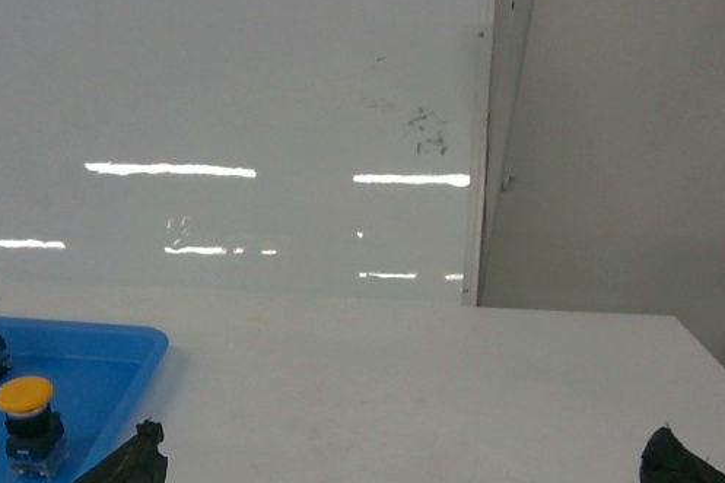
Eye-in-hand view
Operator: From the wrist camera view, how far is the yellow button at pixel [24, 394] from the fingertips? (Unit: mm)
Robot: Around 393 mm, I'd say.
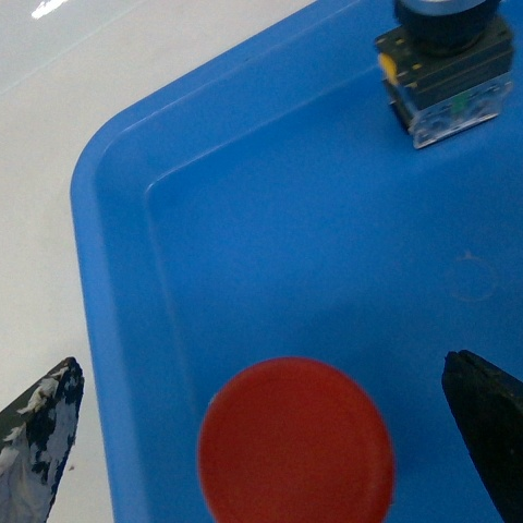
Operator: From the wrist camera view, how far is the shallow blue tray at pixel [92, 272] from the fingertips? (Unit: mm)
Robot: Around 96 mm, I'd say.
